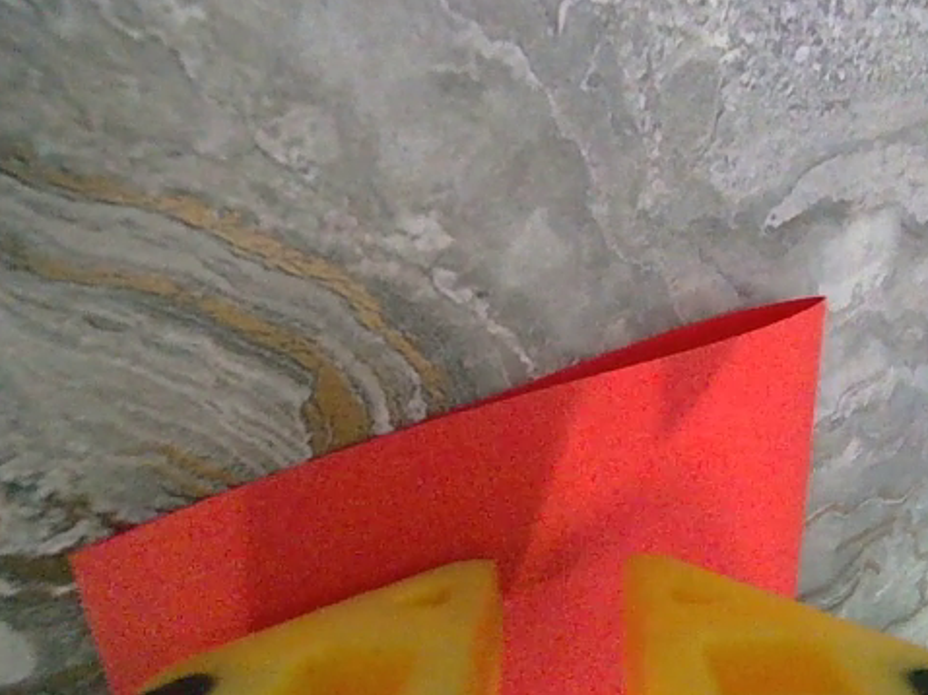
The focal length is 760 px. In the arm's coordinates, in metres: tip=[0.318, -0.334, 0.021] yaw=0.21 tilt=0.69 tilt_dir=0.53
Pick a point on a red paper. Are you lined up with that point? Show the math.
Red paper: pixel (664, 445)
Going straight down, the gripper lands at: (542, 589)
Gap right in the picture: about 0.020 m
Gap up in the picture: about 0.015 m
Picture right, in the arm's axes = (cos(yaw), sin(yaw)) = (cos(0.21), sin(0.21)) = (0.978, 0.208)
Picture up, in the arm's axes = (-sin(yaw), cos(yaw)) = (-0.208, 0.978)
Move = gap right * picture right + gap up * picture up = 0.020 * (0.978, 0.208) + 0.015 * (-0.208, 0.978) = (0.016, 0.019) m
New position = tip + move = (0.318, -0.334) + (0.016, 0.019) = (0.334, -0.315) m
Distance to move = sqrt(0.016^2 + 0.019^2) = 0.025 m
Lined up (within 0.02 m)? 0.025 >= 0.02, so no
